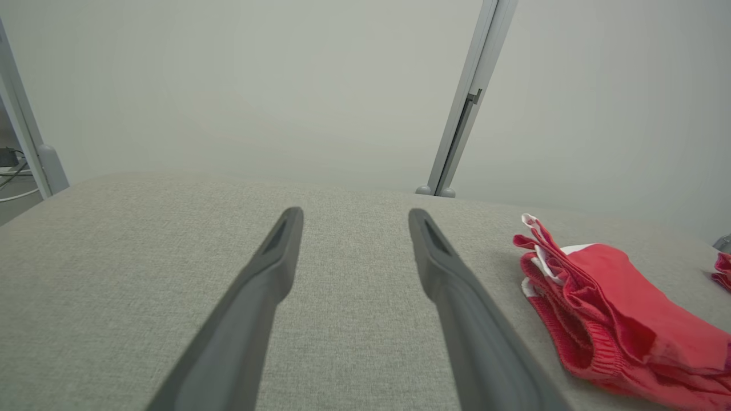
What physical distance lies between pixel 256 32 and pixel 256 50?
0.033m

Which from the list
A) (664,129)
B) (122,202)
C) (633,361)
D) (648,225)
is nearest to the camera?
(633,361)

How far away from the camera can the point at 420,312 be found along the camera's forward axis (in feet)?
0.787

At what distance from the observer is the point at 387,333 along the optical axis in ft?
0.719

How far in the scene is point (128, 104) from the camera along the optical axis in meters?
0.615

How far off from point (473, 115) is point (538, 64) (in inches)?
6.70

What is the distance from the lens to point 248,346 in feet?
0.199

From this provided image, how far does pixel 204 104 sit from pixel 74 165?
405mm

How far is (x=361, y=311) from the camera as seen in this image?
233 mm

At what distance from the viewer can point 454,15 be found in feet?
1.823

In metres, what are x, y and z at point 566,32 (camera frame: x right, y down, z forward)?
(0.431, -0.350, 0.574)

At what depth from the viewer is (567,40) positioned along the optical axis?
581 mm

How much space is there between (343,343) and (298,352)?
0.033 meters

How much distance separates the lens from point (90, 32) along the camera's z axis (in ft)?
1.765

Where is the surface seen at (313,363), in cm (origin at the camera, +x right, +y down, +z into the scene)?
(-3.5, 11.7, 19.3)

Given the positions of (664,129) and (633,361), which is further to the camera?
(664,129)

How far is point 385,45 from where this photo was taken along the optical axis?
579mm

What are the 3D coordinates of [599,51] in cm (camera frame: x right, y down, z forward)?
(52.3, -32.2, 59.3)

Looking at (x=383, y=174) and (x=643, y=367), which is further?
(x=383, y=174)

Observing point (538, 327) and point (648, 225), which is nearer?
point (538, 327)

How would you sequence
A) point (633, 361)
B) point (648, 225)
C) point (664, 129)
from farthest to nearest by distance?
point (664, 129) > point (648, 225) > point (633, 361)

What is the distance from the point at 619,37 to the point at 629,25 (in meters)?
0.029

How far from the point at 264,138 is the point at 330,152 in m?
0.162
